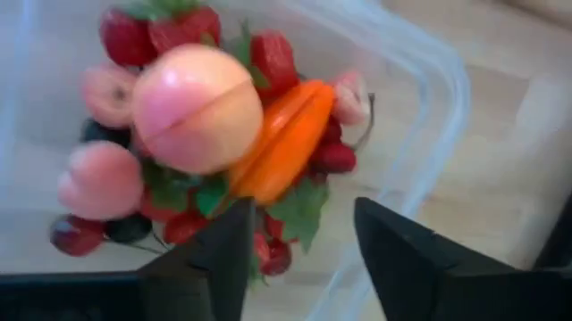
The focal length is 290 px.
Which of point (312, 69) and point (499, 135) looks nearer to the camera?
point (312, 69)

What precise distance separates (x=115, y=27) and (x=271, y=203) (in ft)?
0.34

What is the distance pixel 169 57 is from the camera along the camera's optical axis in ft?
0.38

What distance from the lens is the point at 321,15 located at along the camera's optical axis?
6.36 inches

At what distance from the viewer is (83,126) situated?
0.517ft

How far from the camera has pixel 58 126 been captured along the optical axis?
0.512 feet

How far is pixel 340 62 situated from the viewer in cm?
17.2

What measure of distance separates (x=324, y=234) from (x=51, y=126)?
0.18 meters

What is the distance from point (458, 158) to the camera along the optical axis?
205 millimetres

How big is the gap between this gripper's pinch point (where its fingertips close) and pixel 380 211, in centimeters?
2.6

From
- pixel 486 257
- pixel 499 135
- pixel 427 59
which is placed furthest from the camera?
pixel 499 135

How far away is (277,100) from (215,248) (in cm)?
9.1

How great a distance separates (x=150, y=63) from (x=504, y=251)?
29.5cm

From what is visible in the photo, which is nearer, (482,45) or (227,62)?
(227,62)

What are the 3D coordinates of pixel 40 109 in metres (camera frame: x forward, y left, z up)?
(0.152, 0.130, 0.028)

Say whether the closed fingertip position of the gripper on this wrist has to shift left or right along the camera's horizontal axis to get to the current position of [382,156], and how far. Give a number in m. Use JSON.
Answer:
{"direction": "right", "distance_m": 0.054}

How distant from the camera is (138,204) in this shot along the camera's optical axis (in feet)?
0.45

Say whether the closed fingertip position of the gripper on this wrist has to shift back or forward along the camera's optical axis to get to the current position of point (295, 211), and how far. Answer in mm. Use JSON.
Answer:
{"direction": "forward", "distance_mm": 46}

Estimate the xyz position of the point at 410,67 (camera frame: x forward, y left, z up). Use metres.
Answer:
(0.179, -0.078, 0.059)

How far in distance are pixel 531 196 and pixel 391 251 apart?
22.3cm

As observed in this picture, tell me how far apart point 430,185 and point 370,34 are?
114 mm

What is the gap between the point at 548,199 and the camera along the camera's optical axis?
0.23 metres

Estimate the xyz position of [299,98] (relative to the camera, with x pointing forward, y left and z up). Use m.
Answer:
(0.138, -0.007, 0.030)

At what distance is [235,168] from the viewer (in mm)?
136

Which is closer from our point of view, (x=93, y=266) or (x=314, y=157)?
(x=314, y=157)

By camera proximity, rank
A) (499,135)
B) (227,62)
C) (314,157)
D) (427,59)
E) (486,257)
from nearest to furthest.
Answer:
(486,257), (227,62), (314,157), (427,59), (499,135)

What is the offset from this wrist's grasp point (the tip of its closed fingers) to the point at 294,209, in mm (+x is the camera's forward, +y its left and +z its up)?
(46, 6, -7)
